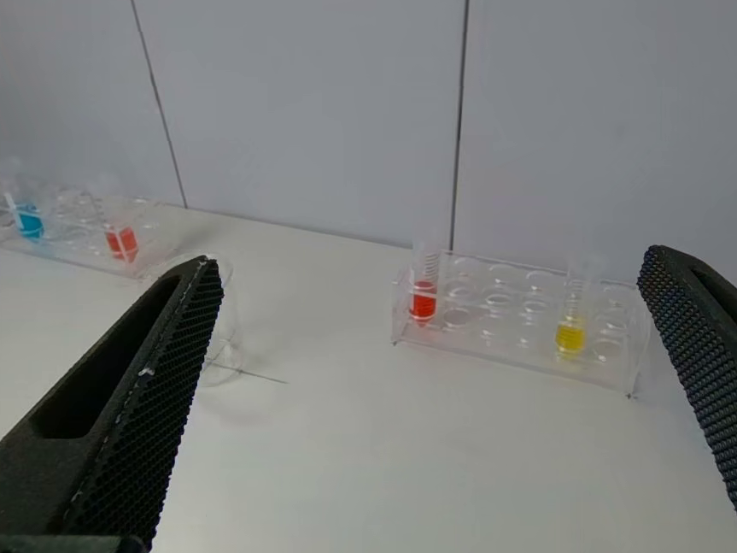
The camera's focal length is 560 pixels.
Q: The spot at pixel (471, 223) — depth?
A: It's roughly 67.2 cm from the lens.
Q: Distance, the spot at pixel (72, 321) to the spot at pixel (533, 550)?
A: Best guess: 52.1 cm.
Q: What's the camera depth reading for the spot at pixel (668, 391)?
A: Around 50.3 cm.
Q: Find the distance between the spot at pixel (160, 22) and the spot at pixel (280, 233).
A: About 28.7 cm, straight-line.
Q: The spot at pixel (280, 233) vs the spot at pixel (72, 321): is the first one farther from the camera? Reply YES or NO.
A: YES
